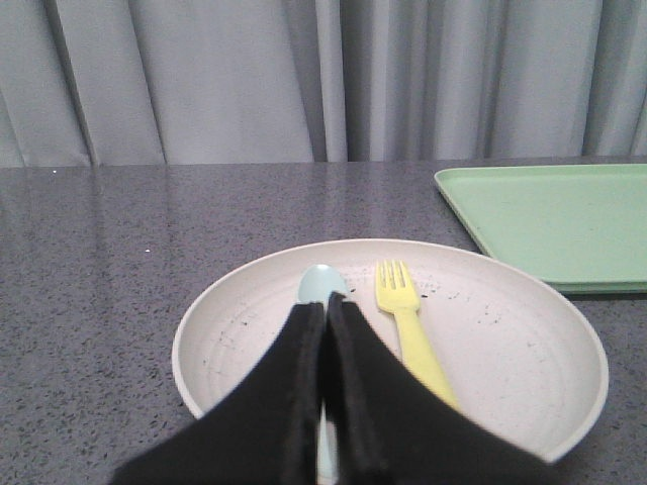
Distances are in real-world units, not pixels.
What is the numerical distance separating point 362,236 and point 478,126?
331 millimetres

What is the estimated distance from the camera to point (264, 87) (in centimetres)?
62.1

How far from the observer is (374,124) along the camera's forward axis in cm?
64.5

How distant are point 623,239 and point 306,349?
14.75 inches

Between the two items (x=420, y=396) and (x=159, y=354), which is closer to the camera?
(x=420, y=396)

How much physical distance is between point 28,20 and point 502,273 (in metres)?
0.591

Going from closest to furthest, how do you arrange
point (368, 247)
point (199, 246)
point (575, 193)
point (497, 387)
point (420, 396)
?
point (420, 396) → point (497, 387) → point (368, 247) → point (199, 246) → point (575, 193)

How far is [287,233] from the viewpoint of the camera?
1.403ft

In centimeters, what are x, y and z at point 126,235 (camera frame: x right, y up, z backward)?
(-17.1, -1.4, -43.1)

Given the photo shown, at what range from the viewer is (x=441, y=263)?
32.7cm

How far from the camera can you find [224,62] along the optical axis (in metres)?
0.609

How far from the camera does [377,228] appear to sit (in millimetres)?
435

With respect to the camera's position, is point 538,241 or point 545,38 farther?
point 545,38

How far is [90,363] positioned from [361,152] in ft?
1.545

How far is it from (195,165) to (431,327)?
0.452 metres

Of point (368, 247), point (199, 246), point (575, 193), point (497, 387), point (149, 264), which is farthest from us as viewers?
point (575, 193)

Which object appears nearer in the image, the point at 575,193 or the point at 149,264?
the point at 149,264

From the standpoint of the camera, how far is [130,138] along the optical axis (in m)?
0.639

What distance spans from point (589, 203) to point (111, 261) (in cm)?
42.3

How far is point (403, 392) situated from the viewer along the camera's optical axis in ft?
0.252

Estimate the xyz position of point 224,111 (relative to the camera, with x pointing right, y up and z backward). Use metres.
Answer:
(-0.127, 0.138, -0.633)

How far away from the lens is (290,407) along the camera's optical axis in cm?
7.2

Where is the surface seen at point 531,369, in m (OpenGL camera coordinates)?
(0.102, -0.074, -0.247)
